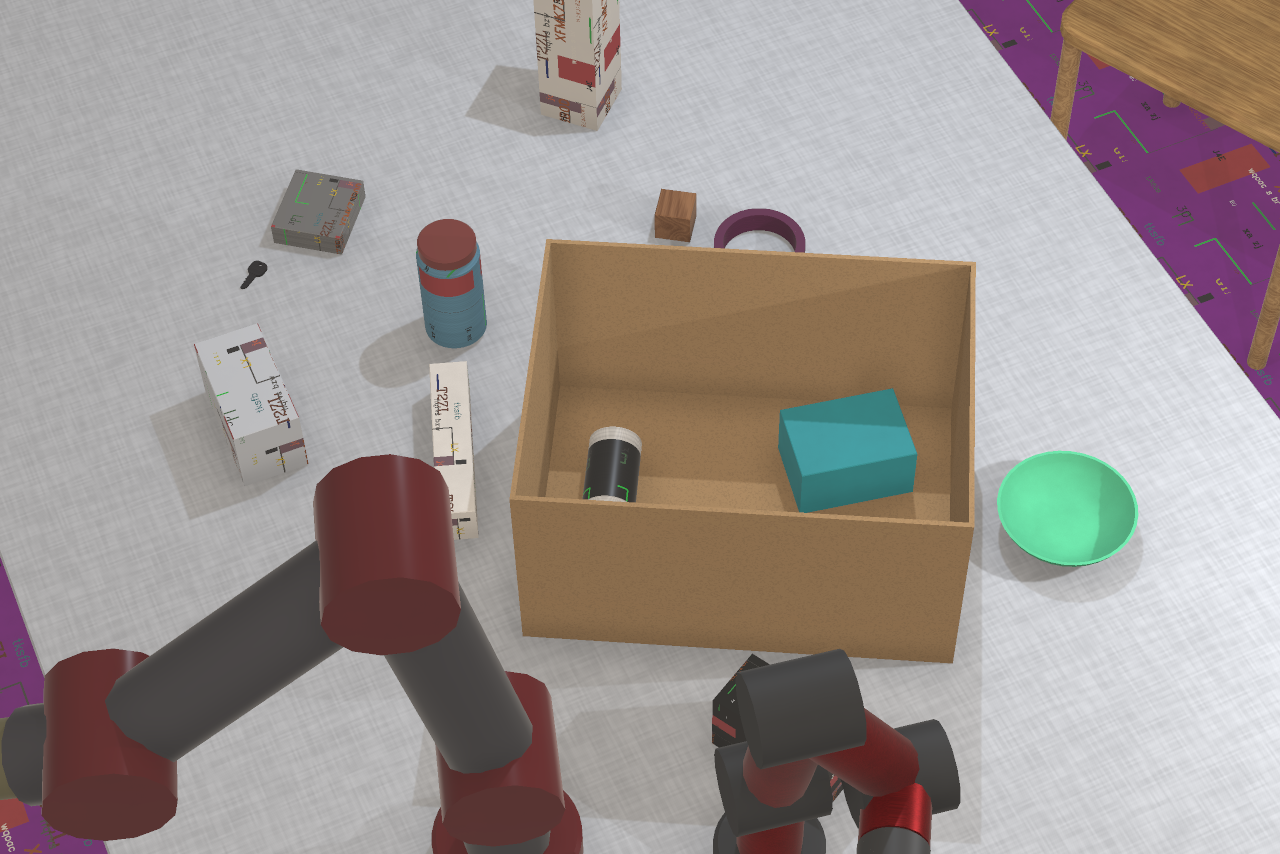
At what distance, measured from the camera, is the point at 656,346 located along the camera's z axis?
2.477 meters

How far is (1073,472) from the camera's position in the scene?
2.448 metres

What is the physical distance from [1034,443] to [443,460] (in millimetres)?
580

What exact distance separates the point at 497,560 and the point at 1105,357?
0.652 m

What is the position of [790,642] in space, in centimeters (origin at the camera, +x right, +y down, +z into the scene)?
(13.9, 19.9, 233.5)

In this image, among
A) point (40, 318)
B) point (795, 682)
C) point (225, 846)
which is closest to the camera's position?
point (795, 682)

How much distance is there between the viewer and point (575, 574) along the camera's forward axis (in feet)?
7.463

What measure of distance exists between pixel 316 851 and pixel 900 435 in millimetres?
673

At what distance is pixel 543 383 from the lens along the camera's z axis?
2.376 metres

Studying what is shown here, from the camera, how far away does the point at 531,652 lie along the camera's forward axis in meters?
2.354

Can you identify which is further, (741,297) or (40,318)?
(40,318)

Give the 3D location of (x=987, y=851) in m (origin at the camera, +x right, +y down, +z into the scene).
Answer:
(0.305, 0.373, 2.223)

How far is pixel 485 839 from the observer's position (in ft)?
6.867

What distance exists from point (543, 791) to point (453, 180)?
0.883 metres

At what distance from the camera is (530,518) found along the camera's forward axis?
87.01 inches

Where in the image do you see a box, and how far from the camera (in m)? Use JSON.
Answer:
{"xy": [318, 211], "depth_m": 2.654}

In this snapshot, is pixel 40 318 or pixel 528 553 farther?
pixel 40 318

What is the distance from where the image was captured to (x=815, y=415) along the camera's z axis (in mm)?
2433
